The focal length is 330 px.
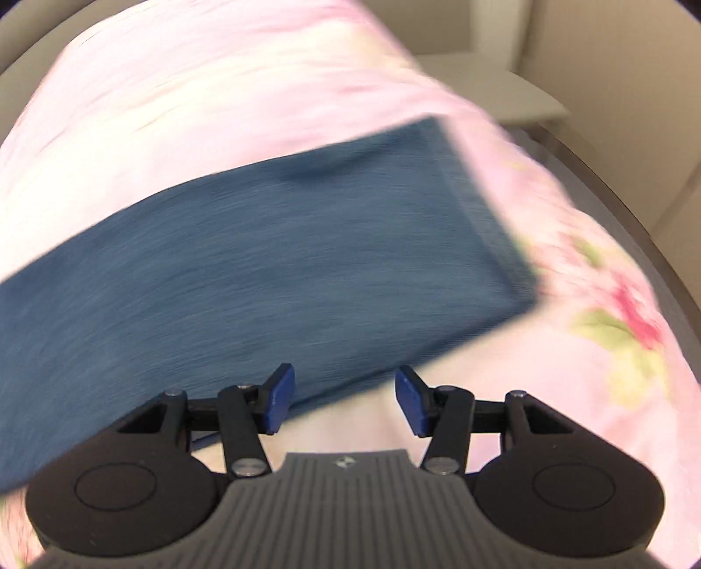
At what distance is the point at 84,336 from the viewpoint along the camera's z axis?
8.37 inches

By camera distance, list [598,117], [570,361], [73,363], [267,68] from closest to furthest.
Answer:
[570,361]
[73,363]
[267,68]
[598,117]

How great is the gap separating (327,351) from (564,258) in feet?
0.668

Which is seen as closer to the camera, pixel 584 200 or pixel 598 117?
pixel 598 117

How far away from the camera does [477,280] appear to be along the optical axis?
21.6cm

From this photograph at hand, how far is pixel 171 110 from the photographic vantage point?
33.3 cm

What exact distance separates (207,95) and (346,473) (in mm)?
437

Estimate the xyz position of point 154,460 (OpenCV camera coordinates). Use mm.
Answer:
(-40, 34, 52)

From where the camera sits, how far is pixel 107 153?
316mm

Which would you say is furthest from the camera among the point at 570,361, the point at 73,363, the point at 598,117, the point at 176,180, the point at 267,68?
the point at 598,117

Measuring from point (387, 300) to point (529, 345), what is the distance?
10.0cm

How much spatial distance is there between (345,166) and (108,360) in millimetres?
247

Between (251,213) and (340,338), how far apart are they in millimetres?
125

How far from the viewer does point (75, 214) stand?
0.902ft

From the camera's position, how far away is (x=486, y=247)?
22.7cm

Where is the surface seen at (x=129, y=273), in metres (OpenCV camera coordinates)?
(-0.182, -0.018, 0.230)

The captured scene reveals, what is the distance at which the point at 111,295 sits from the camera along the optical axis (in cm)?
22.4

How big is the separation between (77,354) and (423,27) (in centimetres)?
100.8

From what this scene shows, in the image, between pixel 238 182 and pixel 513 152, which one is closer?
pixel 238 182

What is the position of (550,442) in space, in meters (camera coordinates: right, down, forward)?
(0.045, 0.033, 0.057)

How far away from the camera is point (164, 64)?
0.379m

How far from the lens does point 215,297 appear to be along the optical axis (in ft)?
0.712

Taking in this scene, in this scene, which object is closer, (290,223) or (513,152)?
(290,223)
